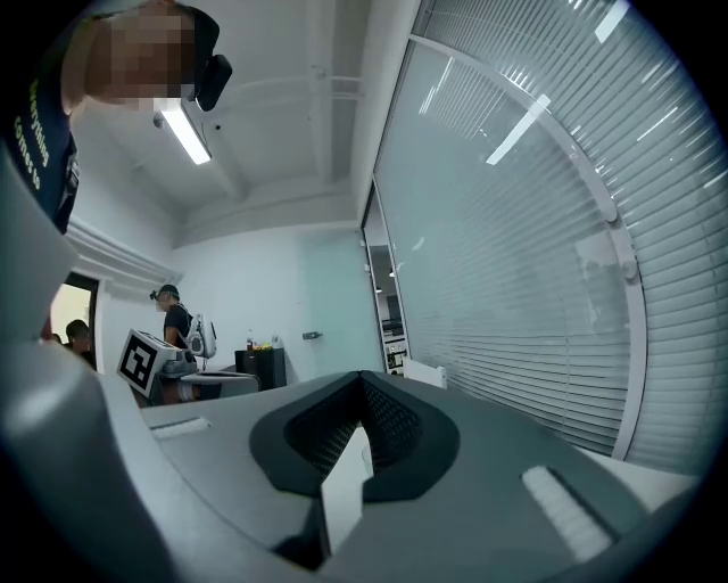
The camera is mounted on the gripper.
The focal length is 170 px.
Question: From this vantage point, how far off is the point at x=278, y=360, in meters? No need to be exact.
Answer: 1.70 meters

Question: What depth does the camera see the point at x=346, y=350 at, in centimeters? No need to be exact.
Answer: 201 centimeters

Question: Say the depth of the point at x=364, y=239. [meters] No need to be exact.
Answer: 2.38 meters

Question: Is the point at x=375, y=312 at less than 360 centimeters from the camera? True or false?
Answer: true

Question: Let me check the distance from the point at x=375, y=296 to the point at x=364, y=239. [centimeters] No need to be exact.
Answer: 82 centimeters

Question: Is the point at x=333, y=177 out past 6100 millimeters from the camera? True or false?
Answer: false

